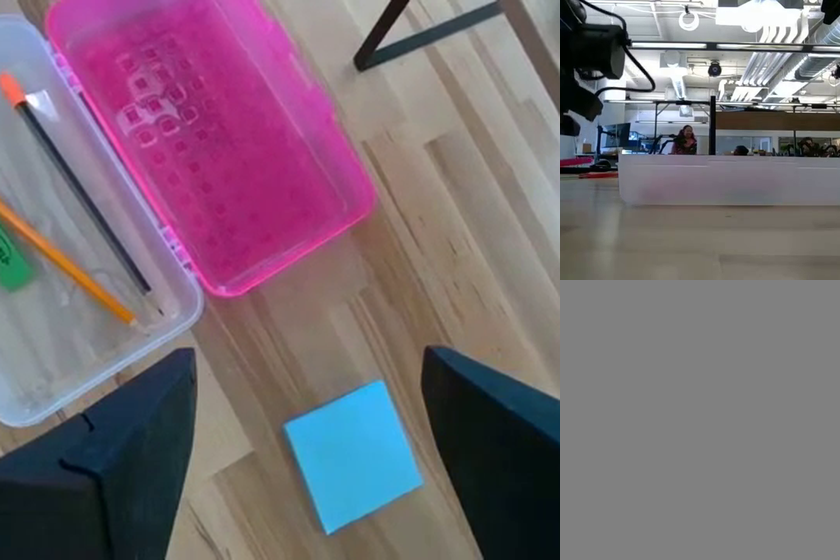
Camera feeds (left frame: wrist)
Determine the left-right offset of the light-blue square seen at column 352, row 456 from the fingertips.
0.048 m right
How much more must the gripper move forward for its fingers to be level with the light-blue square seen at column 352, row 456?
0.184 m
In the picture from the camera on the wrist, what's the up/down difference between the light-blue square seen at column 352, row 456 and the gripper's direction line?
0.176 m down
